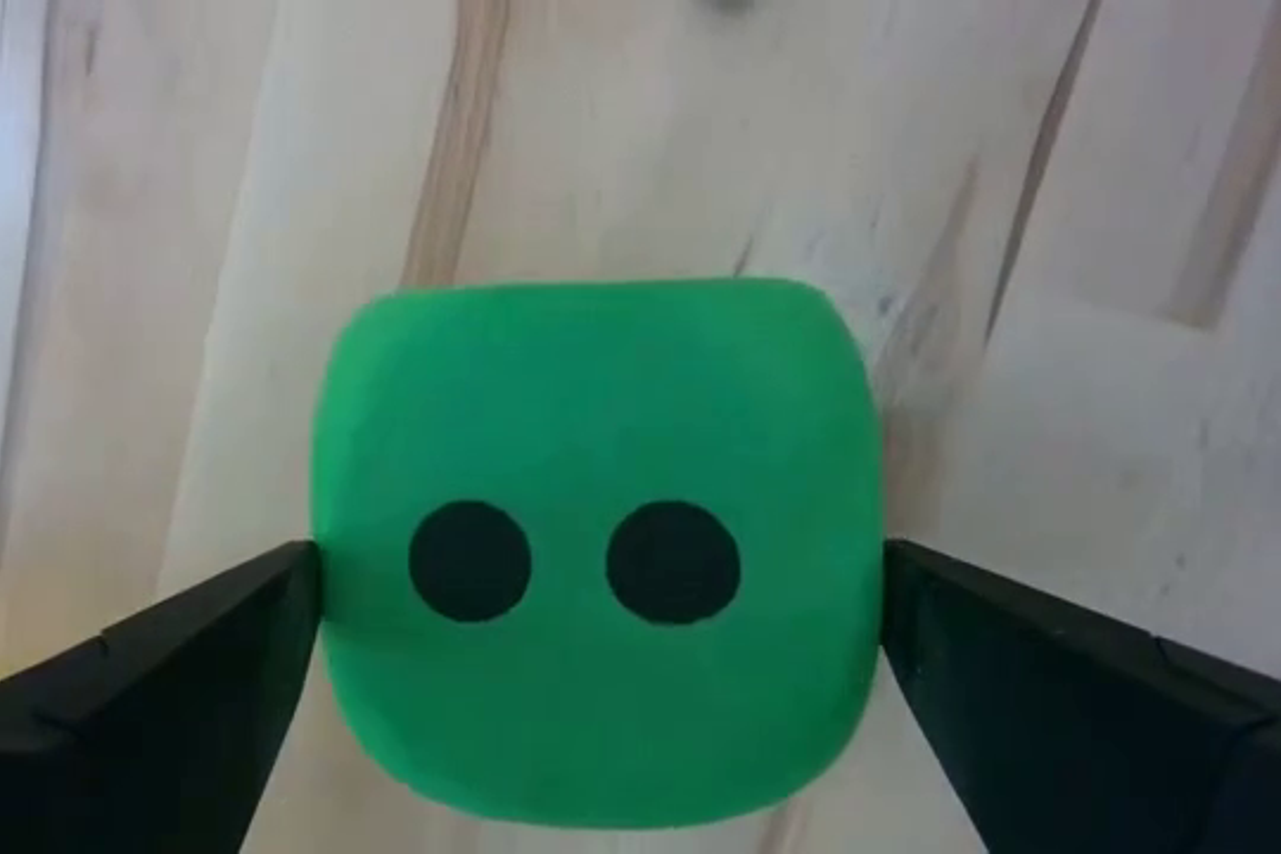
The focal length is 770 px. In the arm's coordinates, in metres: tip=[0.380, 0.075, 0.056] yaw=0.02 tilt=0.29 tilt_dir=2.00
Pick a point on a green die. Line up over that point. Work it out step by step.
Green die: pixel (598, 551)
Going straight down, the gripper lands at: (599, 567)
Error right in the image ≈ 0.000 m
Error up in the image ≈ 0.004 m
Image right, in the arm's axes = (cos(yaw), sin(yaw)) = (cos(0.02), sin(0.02)) = (1.000, 0.020)
Image up, in the arm's axes = (-sin(yaw), cos(yaw)) = (-0.020, 1.000)
Move = error right * image right + error up * image up = 0.000 * (1.000, 0.020) + 0.004 * (-0.020, 1.000) = (0.000, 0.004) m
Goal = tip + move = (0.380, 0.075) + (0.000, 0.004) = (0.380, 0.079) m
Length of the move = sqrt(0.000^2 + 0.004^2) = 0.004 m
Already lined up (within 0.02 m)? 0.004 < 0.02, so yes
